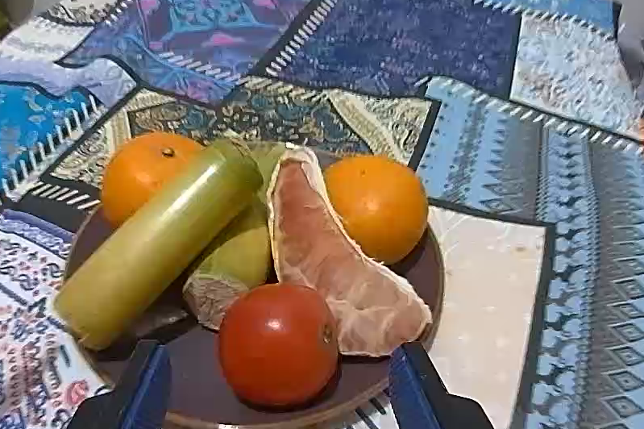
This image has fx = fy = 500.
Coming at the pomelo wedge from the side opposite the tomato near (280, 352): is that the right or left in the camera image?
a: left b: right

b: right

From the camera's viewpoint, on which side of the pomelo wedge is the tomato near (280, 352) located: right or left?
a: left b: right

a: left

